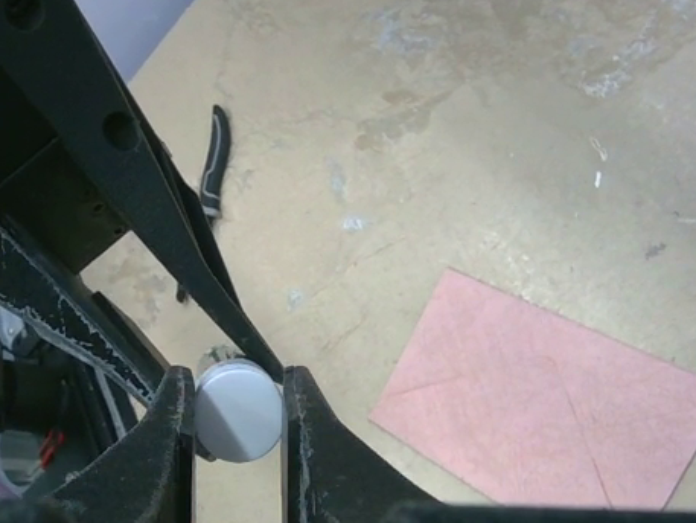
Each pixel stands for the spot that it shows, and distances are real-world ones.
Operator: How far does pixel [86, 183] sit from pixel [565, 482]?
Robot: 30.5 centimeters
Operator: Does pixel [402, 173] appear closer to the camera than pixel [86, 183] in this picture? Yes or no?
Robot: no
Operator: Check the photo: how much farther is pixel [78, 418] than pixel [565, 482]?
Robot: 19.9 centimeters
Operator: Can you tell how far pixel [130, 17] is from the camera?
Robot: 66.7 centimeters
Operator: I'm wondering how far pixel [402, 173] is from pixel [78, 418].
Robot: 35.9 centimeters
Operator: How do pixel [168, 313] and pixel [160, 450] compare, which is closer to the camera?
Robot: pixel [160, 450]
